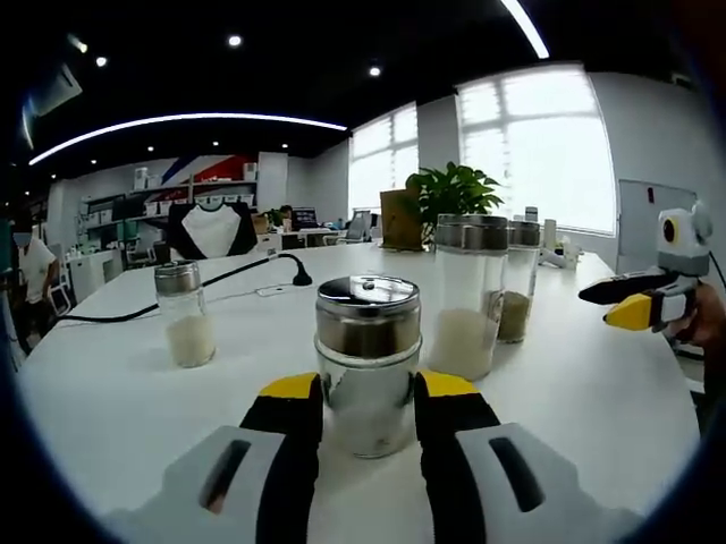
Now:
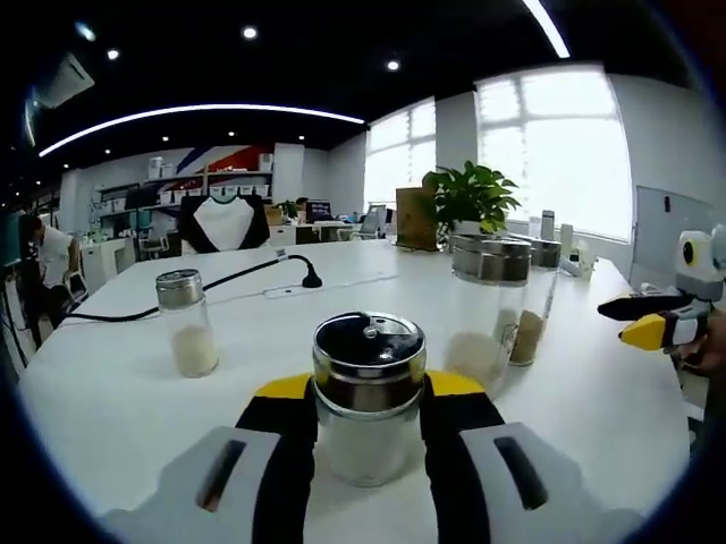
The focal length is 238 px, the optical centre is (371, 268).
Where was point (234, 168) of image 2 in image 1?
[219, 178]
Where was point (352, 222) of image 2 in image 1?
[337, 229]
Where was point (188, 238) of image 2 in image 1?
[177, 246]
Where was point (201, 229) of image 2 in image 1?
[189, 237]
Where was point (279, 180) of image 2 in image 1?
[264, 189]
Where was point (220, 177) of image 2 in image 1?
[205, 187]
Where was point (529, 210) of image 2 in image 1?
[512, 209]
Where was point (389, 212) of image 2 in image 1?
[374, 217]
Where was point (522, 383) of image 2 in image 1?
[512, 361]
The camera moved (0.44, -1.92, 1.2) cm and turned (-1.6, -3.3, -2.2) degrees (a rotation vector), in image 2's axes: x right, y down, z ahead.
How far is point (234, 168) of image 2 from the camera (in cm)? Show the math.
In image 1: (219, 178)
Lens distortion: too large to triangulate
Estimated depth ≈ 409.0 cm
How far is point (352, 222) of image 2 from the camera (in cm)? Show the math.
In image 1: (337, 229)
Lens distortion: small
Without the rotation = (337, 229) rotated by (1.6, 3.3, 2.2) degrees = (352, 221)
Disparity in y = 221 − 222 = -1 px, too small to triangulate
Estimated depth ≈ 338.3 cm
